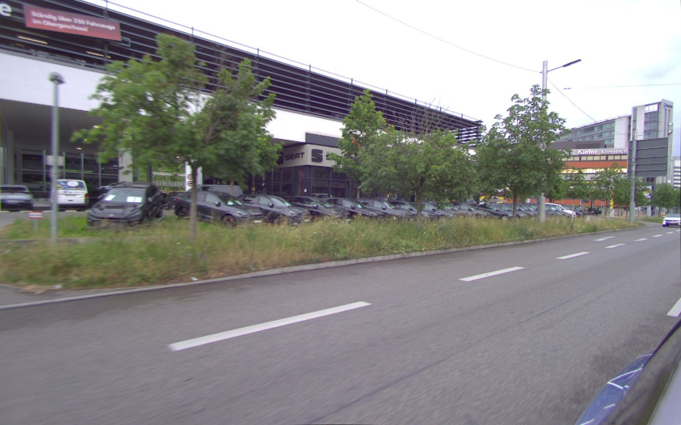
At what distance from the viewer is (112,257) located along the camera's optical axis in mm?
7120

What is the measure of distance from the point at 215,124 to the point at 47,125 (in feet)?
85.3

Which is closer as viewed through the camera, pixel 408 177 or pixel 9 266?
pixel 9 266

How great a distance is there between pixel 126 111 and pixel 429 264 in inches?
323

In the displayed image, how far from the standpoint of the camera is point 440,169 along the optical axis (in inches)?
516

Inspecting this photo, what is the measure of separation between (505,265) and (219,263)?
7.50 meters

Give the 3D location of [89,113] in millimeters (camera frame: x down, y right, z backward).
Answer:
(-2037, -5483, -7841)

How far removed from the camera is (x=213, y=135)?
10.2 meters

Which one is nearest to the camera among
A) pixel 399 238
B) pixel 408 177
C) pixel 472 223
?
pixel 399 238

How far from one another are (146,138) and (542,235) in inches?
760

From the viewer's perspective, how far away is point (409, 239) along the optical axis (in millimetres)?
13227

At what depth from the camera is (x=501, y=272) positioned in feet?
28.2

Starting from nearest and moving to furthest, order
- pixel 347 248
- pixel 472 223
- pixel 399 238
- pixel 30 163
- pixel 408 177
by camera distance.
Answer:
pixel 347 248, pixel 399 238, pixel 408 177, pixel 472 223, pixel 30 163

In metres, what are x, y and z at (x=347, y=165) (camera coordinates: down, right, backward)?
(-2.99, 0.83, -25.27)

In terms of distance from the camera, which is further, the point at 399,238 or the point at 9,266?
the point at 399,238

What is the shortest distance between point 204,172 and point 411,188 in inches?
356

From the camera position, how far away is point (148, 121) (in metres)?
8.11

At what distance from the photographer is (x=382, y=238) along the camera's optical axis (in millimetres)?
11571

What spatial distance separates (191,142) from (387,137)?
25.9ft

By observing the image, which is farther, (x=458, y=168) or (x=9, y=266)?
(x=458, y=168)

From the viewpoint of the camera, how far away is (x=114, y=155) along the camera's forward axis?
803cm

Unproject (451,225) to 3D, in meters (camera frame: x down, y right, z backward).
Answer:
(0.65, 4.69, -14.27)

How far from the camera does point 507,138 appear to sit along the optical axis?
63.5 feet
